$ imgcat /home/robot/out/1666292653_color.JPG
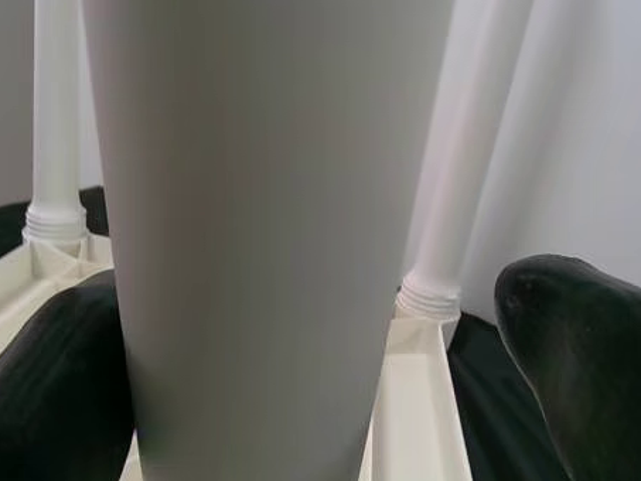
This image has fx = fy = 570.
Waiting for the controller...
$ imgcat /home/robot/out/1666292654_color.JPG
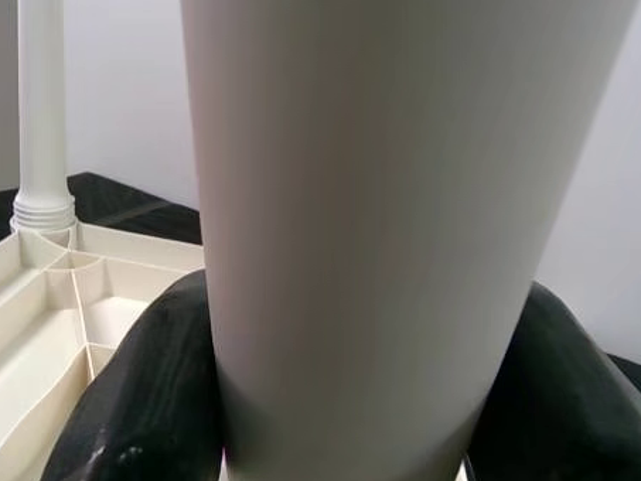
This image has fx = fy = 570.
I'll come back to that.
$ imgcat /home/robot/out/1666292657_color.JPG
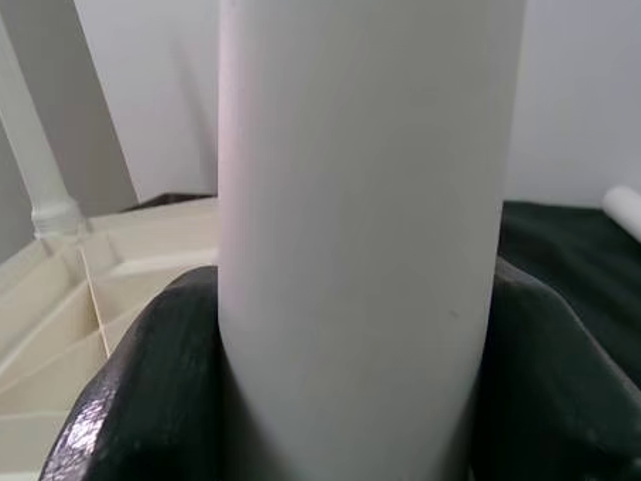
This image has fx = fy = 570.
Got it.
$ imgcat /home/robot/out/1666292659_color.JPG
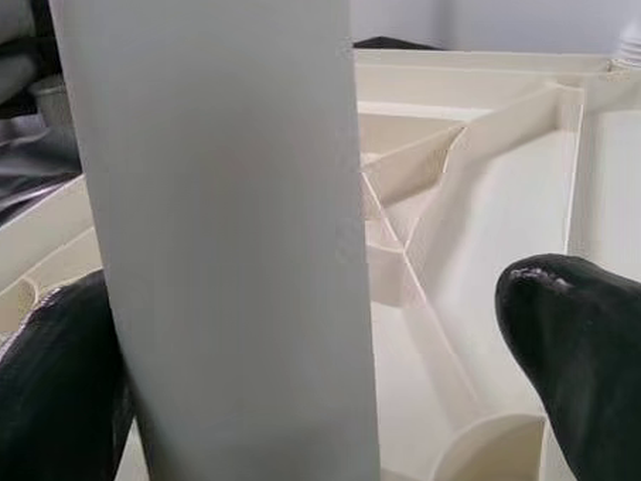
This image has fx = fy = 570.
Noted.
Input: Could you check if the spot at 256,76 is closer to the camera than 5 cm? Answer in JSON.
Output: {"value": false}
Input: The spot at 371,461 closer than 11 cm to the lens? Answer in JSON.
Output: {"value": true}
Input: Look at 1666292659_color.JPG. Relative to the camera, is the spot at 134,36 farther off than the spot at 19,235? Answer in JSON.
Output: {"value": false}
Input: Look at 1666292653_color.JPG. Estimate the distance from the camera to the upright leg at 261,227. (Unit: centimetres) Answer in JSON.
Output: {"value_cm": 5.6}
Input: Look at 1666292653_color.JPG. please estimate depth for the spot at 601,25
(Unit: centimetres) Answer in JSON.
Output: {"value_cm": 44.6}
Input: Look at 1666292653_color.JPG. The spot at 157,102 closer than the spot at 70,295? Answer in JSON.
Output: {"value": true}
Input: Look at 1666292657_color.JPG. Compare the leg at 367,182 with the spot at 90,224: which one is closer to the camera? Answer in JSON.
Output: {"value": "leg at 367,182"}
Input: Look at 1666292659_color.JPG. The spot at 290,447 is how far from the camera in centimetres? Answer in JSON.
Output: {"value_cm": 7.3}
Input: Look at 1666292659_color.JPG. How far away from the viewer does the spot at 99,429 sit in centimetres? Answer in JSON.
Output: {"value_cm": 6.8}
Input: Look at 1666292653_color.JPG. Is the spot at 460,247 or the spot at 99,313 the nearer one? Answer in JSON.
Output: {"value": "spot at 99,313"}
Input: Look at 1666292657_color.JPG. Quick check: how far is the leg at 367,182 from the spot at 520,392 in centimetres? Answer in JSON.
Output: {"value_cm": 2.8}
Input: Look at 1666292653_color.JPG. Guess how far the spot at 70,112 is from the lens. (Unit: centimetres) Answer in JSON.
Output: {"value_cm": 47.5}
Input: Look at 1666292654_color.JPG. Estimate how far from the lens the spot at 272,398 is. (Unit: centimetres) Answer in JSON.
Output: {"value_cm": 6.2}
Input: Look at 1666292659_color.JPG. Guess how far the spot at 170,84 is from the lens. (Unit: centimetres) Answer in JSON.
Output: {"value_cm": 6.2}
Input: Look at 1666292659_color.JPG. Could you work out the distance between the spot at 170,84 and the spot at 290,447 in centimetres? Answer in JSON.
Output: {"value_cm": 4.7}
